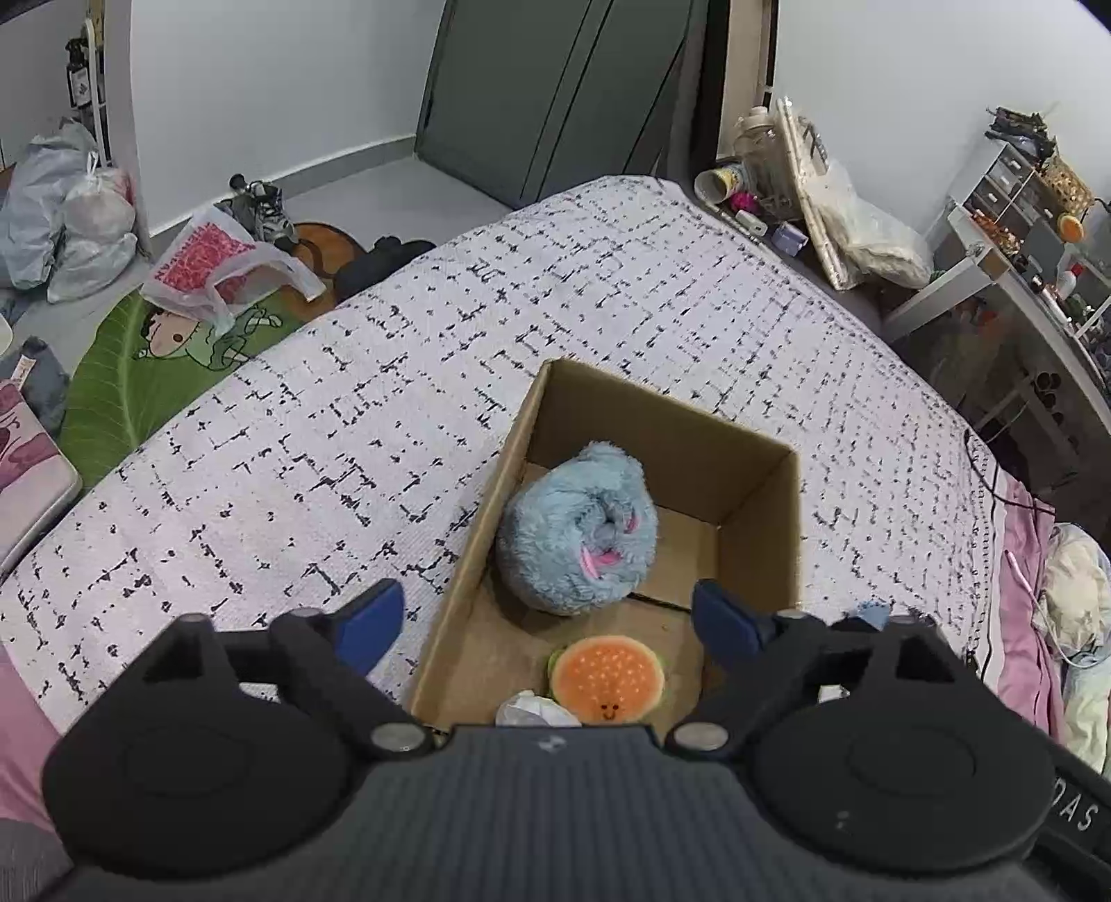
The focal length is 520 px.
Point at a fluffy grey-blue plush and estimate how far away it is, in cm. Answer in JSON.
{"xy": [576, 533], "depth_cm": 24.7}
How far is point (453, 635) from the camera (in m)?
0.213
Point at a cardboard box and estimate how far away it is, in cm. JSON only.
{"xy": [723, 486], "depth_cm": 30.5}
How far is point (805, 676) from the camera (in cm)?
7.6
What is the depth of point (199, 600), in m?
0.224
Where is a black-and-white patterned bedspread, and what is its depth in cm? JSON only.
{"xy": [337, 465], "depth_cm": 29.7}
